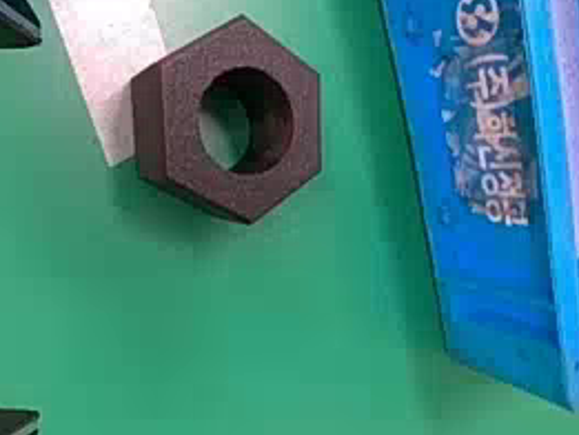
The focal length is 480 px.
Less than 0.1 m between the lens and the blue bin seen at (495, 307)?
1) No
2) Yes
1
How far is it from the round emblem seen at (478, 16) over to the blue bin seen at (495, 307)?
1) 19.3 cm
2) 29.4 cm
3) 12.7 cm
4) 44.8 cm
1
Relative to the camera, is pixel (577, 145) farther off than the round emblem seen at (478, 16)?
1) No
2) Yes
2
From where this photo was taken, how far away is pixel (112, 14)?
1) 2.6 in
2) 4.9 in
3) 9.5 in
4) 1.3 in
3
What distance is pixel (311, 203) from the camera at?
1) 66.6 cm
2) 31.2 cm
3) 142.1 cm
2
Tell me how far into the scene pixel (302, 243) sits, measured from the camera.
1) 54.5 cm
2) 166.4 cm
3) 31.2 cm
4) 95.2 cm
3
